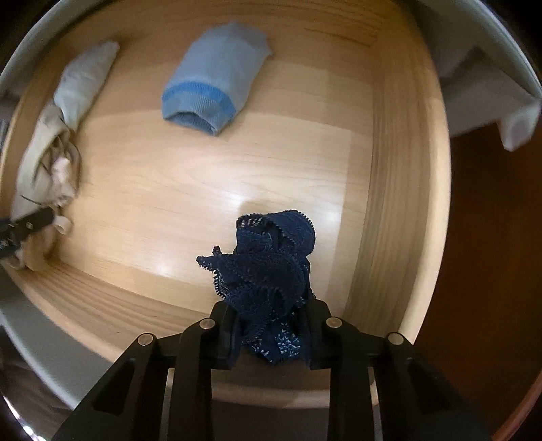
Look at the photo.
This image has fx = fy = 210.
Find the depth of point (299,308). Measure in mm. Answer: roughly 88 millimetres
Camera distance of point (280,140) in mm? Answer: roughly 136 millimetres
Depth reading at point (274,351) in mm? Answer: roughly 89 millimetres
